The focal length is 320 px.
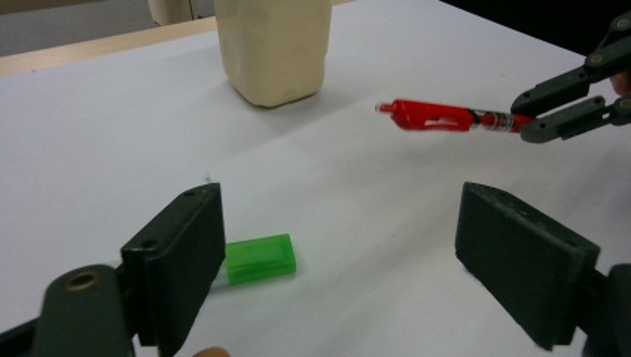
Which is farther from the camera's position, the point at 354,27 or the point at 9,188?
the point at 354,27

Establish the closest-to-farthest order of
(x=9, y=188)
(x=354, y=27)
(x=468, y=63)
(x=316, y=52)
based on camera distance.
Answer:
(x=9, y=188) < (x=316, y=52) < (x=468, y=63) < (x=354, y=27)

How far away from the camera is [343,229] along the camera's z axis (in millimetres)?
221

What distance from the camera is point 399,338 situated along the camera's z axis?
0.17 m

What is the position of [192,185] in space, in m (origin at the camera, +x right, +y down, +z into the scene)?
(-0.091, 0.005, 0.238)

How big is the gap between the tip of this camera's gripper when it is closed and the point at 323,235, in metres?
0.11

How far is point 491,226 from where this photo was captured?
83mm

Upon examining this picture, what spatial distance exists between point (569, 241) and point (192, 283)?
0.08m

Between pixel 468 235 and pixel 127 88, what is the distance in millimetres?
340

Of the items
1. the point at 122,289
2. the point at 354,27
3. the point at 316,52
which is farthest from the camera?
the point at 354,27

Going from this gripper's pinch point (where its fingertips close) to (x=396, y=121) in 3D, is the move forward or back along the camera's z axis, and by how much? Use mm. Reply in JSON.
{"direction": "forward", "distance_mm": 56}

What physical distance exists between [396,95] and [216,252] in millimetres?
302

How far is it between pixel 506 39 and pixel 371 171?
1.269ft

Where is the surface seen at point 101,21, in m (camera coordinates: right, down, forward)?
(-1.312, -0.967, 1.967)

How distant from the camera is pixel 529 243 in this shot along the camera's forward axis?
72 millimetres

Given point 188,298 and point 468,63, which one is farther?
point 468,63

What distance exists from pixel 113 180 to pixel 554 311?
0.856ft

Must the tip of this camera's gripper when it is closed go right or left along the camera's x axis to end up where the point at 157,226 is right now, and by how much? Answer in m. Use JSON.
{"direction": "left", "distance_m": 0.045}

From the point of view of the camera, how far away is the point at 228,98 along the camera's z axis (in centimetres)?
31.9

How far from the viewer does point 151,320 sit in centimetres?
6.7

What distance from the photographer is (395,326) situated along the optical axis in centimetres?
17.8

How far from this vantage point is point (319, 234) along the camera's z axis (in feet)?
0.71

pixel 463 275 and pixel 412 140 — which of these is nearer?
pixel 463 275

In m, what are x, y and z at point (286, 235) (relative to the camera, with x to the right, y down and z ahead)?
(-0.018, 0.035, 0.201)

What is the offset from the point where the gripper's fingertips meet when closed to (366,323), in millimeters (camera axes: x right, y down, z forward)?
(19, 73, 65)

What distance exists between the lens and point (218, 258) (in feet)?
0.30

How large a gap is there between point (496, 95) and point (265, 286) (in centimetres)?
33.1
